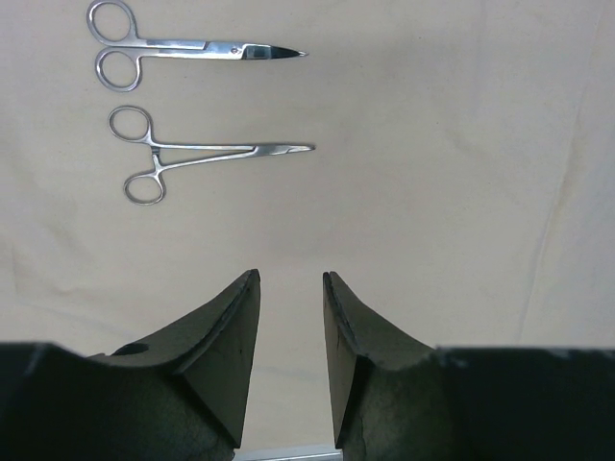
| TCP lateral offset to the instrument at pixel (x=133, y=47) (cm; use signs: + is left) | +10.7 |
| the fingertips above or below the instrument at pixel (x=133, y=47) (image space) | below |
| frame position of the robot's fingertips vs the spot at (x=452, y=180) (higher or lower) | lower |
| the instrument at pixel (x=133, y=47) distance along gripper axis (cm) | 16.0 |
